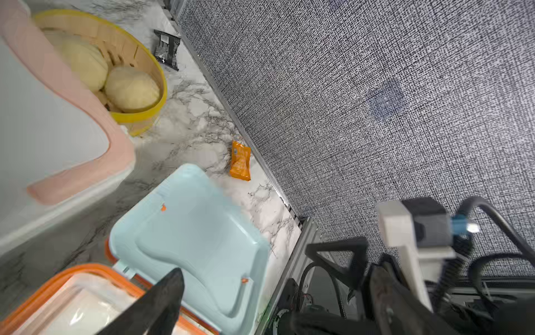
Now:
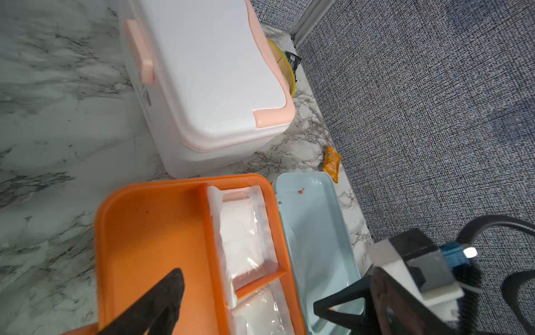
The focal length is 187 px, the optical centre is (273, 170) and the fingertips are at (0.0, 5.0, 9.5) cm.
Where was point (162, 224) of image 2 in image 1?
out of view
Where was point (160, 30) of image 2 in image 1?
out of view
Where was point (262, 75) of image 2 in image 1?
[52, 118]
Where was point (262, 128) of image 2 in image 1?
[60, 203]
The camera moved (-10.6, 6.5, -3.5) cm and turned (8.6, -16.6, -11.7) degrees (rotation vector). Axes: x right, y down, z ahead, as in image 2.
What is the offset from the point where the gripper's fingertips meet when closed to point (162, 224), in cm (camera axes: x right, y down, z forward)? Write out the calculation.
In image 1: out of view, so can't triangulate
Depth by eye ≈ 16.4 cm
Right of the camera ≈ -9.8 cm
Down from the camera ≈ 4.4 cm
From the fingertips = (right, down, depth) - fingertips = (-9.8, 4.4, 16.4) - (0.0, 5.0, 9.5) = (-9.8, -0.6, 6.9) cm
Would the fingertips close on that exact spot? no
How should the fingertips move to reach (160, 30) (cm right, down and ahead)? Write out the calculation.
In image 1: out of view, so can't triangulate
Depth by eye ≈ 16.9 cm
Right of the camera ≈ -10.2 cm
Down from the camera ≈ -11.9 cm
From the fingertips = (right, down, depth) - fingertips = (-10.2, -11.9, 16.9) - (0.0, 5.0, 9.5) = (-10.2, -16.9, 7.4) cm
Would the fingertips close on that exact spot? no
